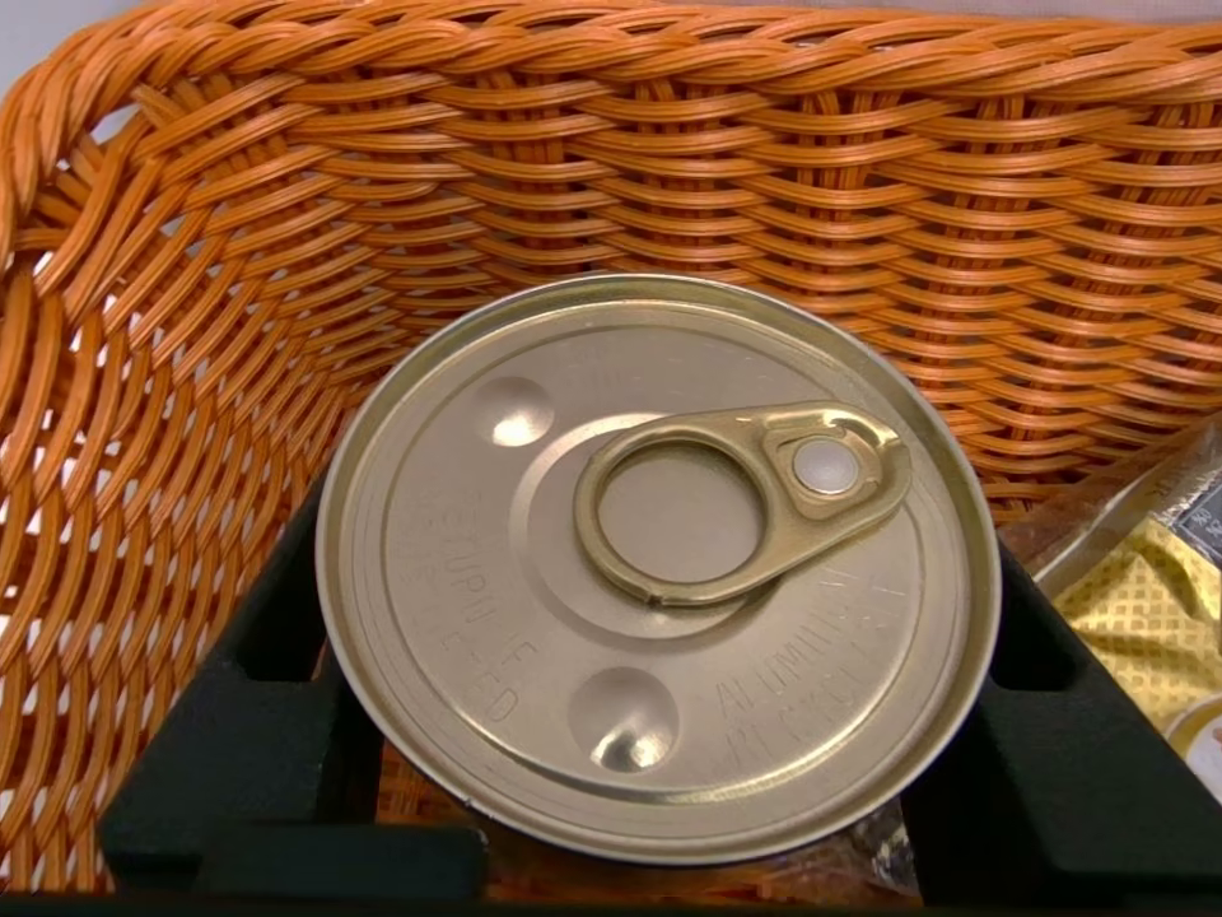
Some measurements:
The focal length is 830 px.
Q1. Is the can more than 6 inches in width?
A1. no

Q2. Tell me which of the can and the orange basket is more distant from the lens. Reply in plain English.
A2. The orange basket is farther.

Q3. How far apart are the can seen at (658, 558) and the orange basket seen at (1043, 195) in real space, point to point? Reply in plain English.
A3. Roughly 4.3 inches.

